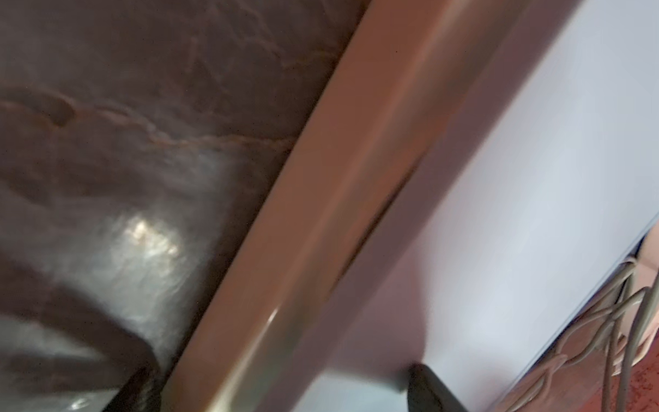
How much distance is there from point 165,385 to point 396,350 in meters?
0.06

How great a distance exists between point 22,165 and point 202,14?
3.8 centimetres

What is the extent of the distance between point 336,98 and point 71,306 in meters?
0.07

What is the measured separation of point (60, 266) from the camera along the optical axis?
6.7 cm

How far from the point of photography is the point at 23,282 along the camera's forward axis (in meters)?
0.06

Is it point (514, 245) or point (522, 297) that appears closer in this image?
point (514, 245)

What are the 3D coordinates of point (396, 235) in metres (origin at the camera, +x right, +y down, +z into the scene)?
(0.012, 0.005, 0.073)

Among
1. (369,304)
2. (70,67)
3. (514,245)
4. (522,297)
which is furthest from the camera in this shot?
(522,297)

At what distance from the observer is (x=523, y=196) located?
85 mm

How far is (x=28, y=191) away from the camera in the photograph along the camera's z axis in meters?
0.06

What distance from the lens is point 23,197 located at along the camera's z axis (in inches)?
2.23

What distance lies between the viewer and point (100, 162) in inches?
2.41

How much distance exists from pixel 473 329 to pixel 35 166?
0.358ft

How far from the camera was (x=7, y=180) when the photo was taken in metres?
0.05

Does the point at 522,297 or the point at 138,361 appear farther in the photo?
the point at 522,297

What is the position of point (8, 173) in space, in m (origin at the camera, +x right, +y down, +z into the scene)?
(-0.053, -0.005, 0.054)

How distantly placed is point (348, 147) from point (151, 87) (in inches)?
1.49

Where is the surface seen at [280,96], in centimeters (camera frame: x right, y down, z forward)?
(-1.1, -2.2, 7.5)

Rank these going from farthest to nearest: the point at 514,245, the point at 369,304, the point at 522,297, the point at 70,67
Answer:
the point at 522,297, the point at 514,245, the point at 369,304, the point at 70,67

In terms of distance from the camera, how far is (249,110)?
0.07m

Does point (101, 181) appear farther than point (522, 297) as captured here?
No

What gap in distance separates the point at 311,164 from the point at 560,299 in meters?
0.10

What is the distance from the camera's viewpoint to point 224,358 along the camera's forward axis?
0.279ft
